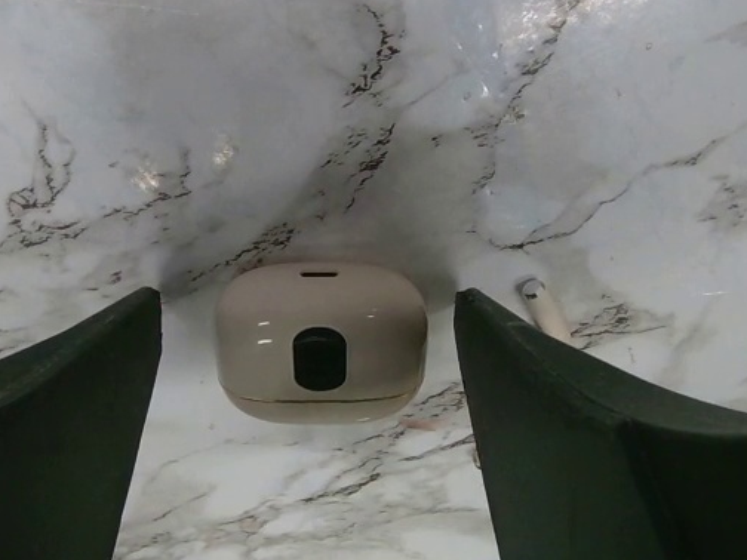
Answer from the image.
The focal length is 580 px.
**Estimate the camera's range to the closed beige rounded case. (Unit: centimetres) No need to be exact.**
The closed beige rounded case appears at a camera distance of 13 cm.

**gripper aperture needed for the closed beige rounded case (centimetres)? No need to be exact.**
To grasp the closed beige rounded case, the gripper must open about 5 cm.

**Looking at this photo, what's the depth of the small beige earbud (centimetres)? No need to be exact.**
Along the camera's viewing axis, the small beige earbud is 16 cm out.

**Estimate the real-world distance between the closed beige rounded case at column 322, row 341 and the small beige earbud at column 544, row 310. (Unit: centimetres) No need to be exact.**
From the closed beige rounded case to the small beige earbud it is 6 cm.

